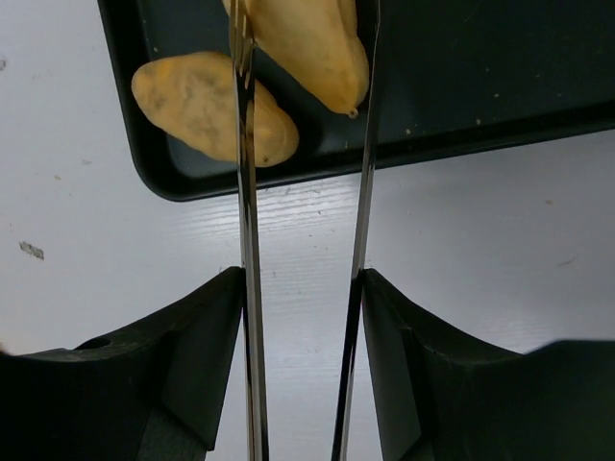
1. Which one is more distant from the lens: the point at (x=355, y=55) or the point at (x=140, y=165)?
The point at (x=140, y=165)
2. Given 50 centimetres, is the point at (x=415, y=231) nearer the camera than that?
Yep
3. Which of the point at (x=192, y=217) or the point at (x=538, y=39) is the shorter distance from the camera?
The point at (x=538, y=39)
4. Would you say the point at (x=576, y=92) sits under 8 centimetres away from the camera?
Nope
5. distance the point at (x=140, y=165) and the point at (x=576, y=92)
Use centimeters.
28.4 centimetres
6. Quick one: depth of the point at (x=308, y=424)? Use centimeters.
29.6 centimetres
7. The point at (x=192, y=217) and the point at (x=308, y=424): distance? Use centimeters.
18.7 centimetres
